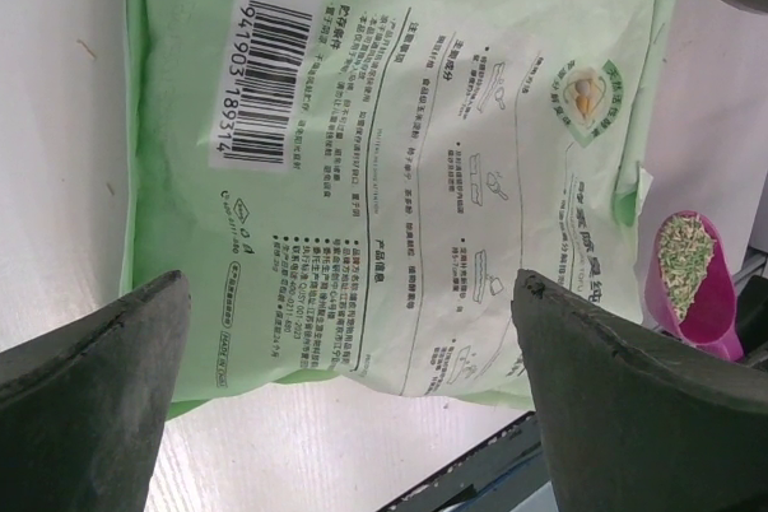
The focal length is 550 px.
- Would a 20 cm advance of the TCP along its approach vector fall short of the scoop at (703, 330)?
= no
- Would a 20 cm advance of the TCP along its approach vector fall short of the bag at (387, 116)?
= no
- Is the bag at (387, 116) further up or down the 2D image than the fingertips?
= up
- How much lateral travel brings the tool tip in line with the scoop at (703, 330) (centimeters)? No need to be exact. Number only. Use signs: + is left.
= -25
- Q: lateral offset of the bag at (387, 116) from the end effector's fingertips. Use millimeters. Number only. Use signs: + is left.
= -15
